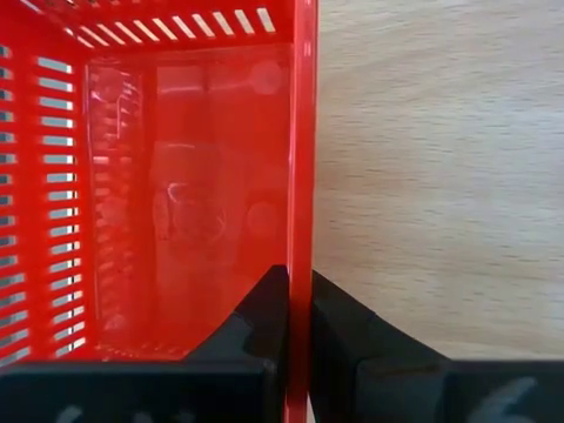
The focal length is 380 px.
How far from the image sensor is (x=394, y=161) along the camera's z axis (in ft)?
0.493

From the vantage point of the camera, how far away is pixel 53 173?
0.497ft

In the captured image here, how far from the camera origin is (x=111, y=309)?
171 mm

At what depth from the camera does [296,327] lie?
0.268 feet

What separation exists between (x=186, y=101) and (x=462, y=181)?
0.114 meters

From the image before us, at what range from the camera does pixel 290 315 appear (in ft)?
0.262

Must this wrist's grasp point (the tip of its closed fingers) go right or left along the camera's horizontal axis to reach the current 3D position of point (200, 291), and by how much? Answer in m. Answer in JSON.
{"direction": "left", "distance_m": 0.039}

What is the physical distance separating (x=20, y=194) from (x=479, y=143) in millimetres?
172

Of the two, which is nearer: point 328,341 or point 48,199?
point 328,341

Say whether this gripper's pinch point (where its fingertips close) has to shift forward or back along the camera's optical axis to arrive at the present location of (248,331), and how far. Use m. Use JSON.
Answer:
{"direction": "back", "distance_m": 0.044}

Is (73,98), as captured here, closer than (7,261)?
No

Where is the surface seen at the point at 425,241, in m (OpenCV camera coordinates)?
(0.055, 0.011, 0.149)

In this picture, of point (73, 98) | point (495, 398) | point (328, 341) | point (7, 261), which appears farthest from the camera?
point (73, 98)

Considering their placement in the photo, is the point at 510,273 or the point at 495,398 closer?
the point at 495,398

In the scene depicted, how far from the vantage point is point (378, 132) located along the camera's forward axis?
151mm

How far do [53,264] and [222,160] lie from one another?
83 millimetres

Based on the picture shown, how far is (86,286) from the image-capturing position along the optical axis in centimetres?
16.7

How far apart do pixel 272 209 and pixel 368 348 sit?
10.0 cm

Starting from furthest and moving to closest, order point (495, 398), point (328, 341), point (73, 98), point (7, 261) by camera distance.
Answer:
1. point (73, 98)
2. point (7, 261)
3. point (328, 341)
4. point (495, 398)

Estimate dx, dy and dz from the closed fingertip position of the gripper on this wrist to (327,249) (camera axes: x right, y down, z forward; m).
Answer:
(0.016, -0.004, 0.048)

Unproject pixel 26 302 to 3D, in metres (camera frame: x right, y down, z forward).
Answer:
(-0.098, 0.035, 0.139)

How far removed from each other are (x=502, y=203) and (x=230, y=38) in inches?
4.69

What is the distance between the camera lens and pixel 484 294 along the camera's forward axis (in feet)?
0.475

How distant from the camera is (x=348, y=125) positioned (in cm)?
15.4

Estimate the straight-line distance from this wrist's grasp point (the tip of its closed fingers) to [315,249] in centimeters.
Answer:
5.1

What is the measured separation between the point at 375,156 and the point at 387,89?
26 millimetres

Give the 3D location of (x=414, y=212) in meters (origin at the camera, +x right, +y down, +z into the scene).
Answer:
(0.050, 0.000, 0.149)
